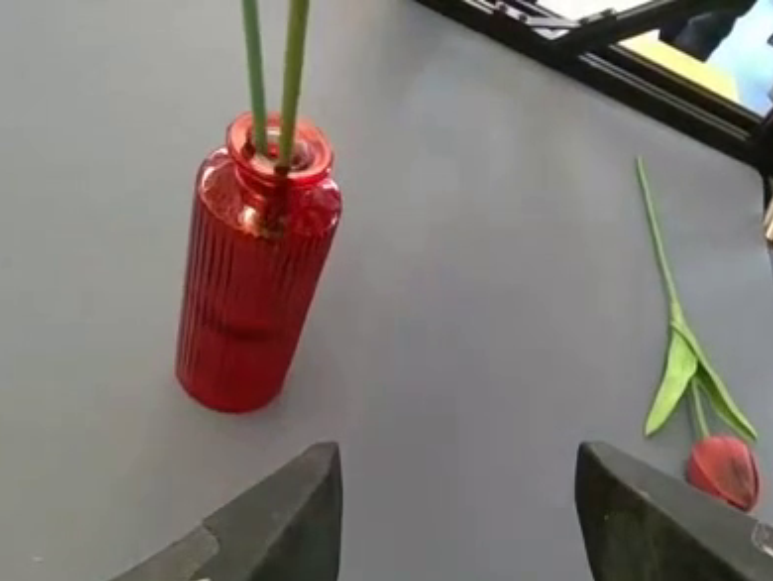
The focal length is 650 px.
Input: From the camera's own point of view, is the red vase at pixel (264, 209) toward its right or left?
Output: left
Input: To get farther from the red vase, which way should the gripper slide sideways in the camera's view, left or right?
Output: right
